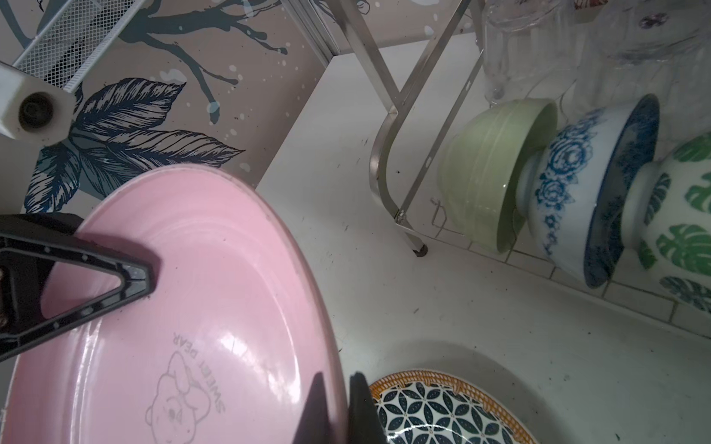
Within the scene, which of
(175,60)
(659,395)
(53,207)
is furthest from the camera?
(175,60)

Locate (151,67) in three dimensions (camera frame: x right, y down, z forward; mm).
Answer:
(-363, -256, 492)

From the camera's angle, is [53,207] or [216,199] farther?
[53,207]

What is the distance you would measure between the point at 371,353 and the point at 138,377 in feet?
0.79

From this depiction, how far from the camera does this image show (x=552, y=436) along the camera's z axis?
23.7cm

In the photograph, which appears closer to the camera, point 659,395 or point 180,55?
point 659,395

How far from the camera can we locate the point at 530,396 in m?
0.25

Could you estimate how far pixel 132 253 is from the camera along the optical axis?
0.15 m

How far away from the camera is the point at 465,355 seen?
0.29 m

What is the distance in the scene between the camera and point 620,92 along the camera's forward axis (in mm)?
208

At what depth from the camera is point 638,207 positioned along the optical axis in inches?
6.60

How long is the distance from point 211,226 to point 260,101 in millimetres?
595

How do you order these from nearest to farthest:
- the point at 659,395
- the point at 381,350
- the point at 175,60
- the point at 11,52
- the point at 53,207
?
the point at 659,395, the point at 381,350, the point at 11,52, the point at 53,207, the point at 175,60

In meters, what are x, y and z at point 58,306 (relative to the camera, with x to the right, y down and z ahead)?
(-0.166, 0.044, 0.152)

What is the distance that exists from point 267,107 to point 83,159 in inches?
14.04

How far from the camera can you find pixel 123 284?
0.14 meters

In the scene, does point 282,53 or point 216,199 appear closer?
point 216,199

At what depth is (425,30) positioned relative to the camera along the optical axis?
0.57 metres

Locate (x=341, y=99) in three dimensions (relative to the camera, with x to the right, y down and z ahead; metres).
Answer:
(-0.031, -0.237, 0.597)

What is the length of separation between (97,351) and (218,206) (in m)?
0.12

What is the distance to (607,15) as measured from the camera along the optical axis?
214mm

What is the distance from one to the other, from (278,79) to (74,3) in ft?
1.17

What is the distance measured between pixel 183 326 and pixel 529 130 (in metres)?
0.23
